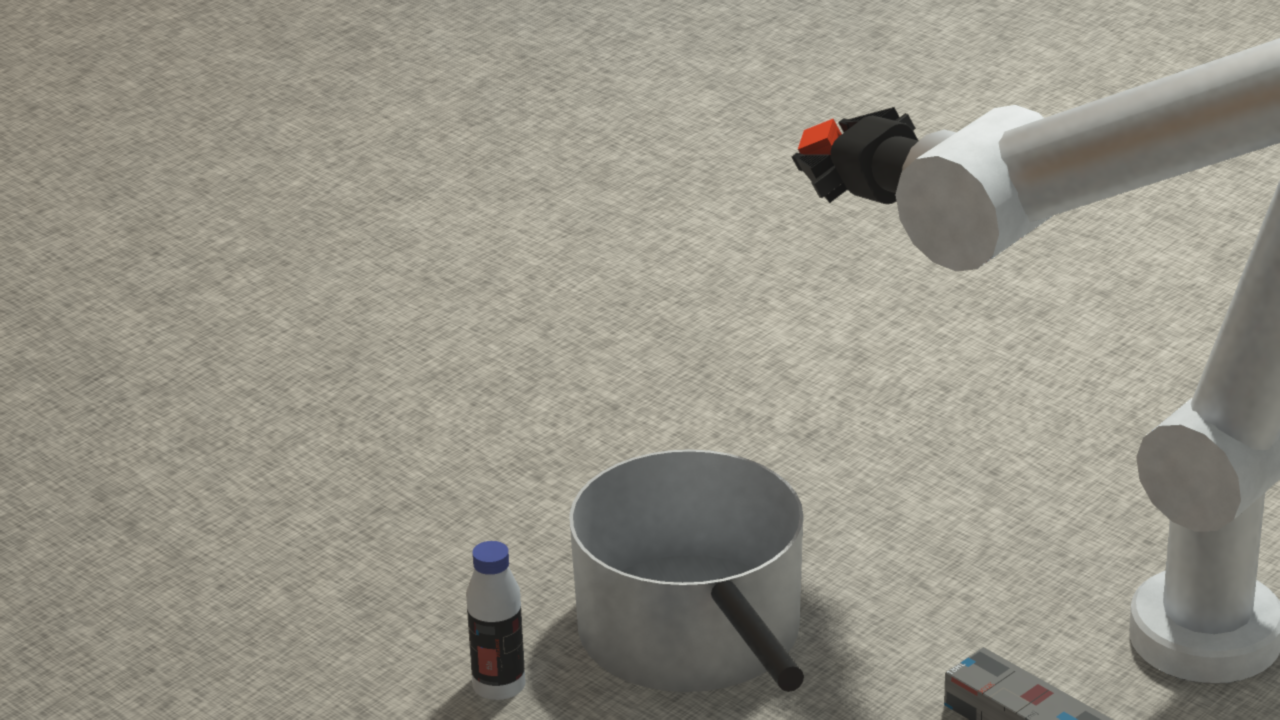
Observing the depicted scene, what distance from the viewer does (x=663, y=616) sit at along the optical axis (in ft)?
8.35

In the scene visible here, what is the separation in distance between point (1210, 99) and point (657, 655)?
2.195 ft

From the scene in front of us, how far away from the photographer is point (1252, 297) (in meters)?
2.39

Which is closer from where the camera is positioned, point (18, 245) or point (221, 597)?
point (221, 597)

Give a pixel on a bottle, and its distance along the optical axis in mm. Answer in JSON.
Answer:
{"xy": [495, 624], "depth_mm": 2543}

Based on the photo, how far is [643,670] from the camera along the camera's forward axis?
258.5 cm

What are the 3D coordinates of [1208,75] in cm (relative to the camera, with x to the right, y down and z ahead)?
(42.8, -21.4, 229.7)

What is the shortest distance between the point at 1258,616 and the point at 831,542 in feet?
1.29

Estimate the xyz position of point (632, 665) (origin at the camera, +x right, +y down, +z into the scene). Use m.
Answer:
(-0.006, 0.259, 2.589)

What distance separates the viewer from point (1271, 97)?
226.5 cm

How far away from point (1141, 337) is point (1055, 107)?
0.50m

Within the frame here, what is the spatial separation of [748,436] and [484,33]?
0.93 metres

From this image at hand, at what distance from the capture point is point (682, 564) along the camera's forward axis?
2736 mm

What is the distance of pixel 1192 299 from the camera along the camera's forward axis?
3.10 meters

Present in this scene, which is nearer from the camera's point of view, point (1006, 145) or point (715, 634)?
point (1006, 145)

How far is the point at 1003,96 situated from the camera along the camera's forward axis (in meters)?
3.49

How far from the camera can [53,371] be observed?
3045 mm

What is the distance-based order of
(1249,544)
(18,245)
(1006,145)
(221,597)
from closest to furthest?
1. (1006,145)
2. (1249,544)
3. (221,597)
4. (18,245)
